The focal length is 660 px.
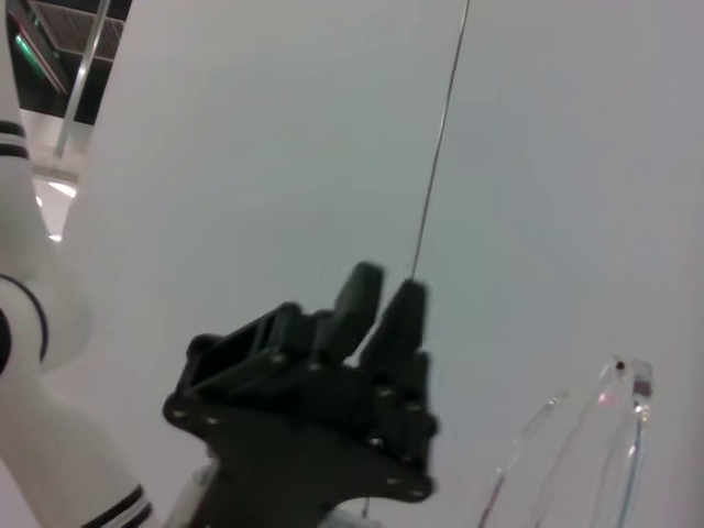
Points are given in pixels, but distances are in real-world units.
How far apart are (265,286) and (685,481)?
1.726 ft

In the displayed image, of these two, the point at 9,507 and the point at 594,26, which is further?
the point at 594,26

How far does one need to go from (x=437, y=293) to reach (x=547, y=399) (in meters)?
0.175

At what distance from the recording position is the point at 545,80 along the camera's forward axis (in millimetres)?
846

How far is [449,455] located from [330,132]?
0.405 m

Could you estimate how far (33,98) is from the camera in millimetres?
2220

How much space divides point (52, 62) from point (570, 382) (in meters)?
2.032

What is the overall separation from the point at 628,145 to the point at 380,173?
31.5 centimetres

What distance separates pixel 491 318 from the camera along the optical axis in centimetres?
78.6

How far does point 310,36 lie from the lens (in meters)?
0.828

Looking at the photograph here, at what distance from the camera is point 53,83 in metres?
2.221

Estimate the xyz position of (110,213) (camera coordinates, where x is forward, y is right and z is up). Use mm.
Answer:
(769, -285, 60)

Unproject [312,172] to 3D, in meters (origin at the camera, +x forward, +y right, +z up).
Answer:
(0.801, -0.056, 0.114)

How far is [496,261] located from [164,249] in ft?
1.281

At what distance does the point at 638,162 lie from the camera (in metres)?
0.836

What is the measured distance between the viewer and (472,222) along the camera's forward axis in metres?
0.806

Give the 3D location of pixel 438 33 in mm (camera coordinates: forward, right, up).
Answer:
(844, 99, 294)

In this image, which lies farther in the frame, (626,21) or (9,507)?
(626,21)

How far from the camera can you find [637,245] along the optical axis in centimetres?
81.6

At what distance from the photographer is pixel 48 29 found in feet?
6.979
